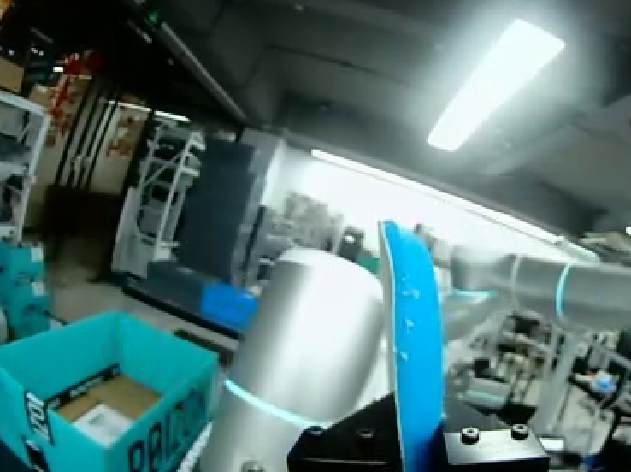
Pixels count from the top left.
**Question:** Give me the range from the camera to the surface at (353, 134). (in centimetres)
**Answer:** 470 cm

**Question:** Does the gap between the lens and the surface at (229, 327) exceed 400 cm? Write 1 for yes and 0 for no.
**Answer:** 0

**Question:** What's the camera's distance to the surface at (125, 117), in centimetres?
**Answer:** 397 cm

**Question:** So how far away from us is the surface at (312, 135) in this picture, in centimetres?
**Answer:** 480 cm

